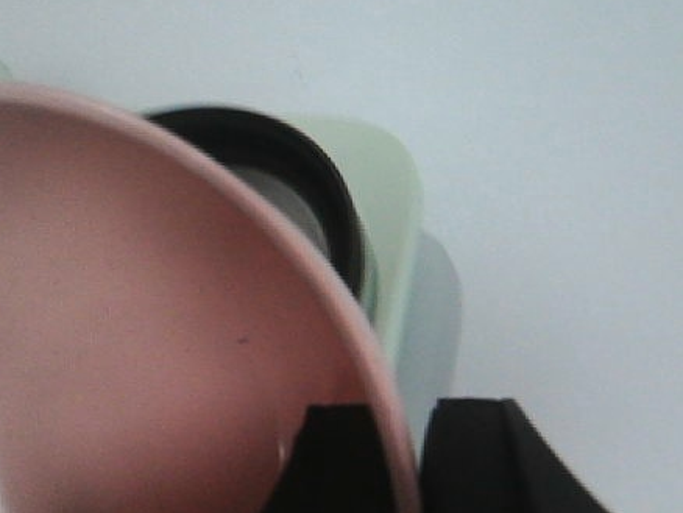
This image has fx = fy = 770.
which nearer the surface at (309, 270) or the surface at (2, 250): The surface at (2, 250)
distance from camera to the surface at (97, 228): 147 millimetres
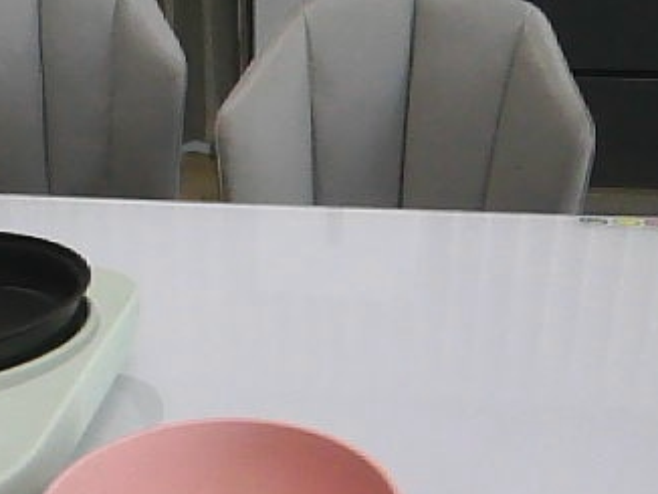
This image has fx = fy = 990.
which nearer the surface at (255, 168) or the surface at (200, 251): The surface at (200, 251)
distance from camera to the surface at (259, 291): 714 millimetres
